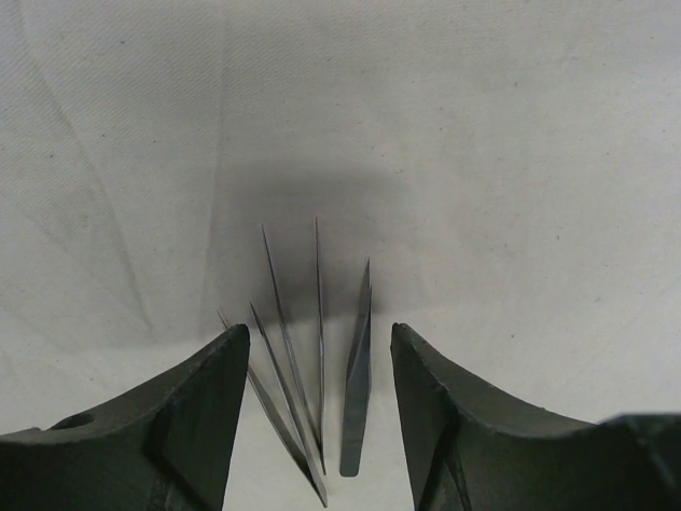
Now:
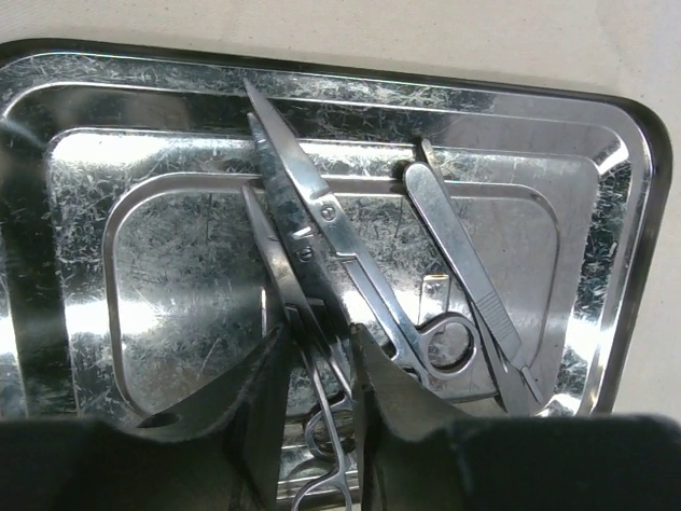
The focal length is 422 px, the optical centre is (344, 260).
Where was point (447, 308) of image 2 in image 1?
out of view
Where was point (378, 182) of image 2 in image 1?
out of view
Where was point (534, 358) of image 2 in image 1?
out of view
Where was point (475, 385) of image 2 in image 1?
out of view
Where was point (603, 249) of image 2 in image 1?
out of view
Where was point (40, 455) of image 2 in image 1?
on the gripper
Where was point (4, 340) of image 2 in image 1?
out of view
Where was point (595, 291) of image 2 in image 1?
out of view
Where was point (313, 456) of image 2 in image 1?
out of view
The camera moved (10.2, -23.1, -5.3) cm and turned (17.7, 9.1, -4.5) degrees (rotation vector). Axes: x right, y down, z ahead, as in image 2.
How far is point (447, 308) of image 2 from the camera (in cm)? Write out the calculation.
Match in image 1: out of view, so can't triangulate
Depth ≈ 16.6 cm
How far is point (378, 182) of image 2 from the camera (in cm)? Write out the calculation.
Match in image 1: out of view, so can't triangulate
Depth ≈ 14.7 cm
